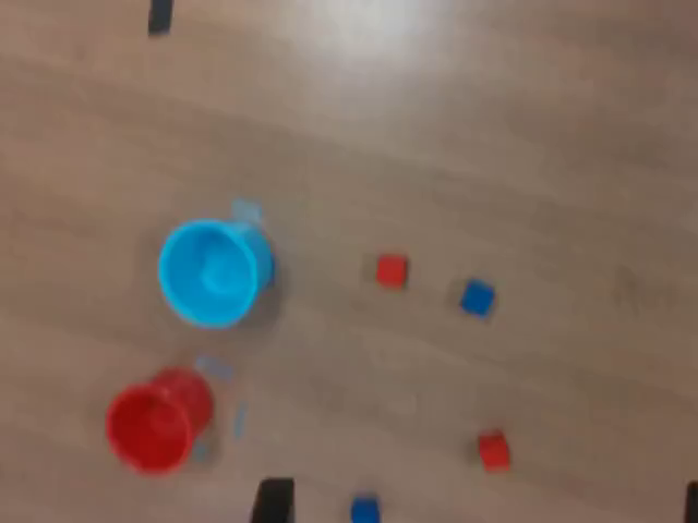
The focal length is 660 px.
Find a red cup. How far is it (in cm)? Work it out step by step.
Pixel: (156, 418)
Opposite edges: (121, 393), (194, 438)
Apparent size = √((194 − 121)² + (438 − 393)²) = 86 px
Physical size ≈ 9.2 cm
Distance from the camera = focal length × physical size ÷ apparent size = 660 × 9.2 ÷ 86 = 70.6 cm
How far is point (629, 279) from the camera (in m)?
0.63
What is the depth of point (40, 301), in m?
0.76
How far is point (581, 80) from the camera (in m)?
0.60
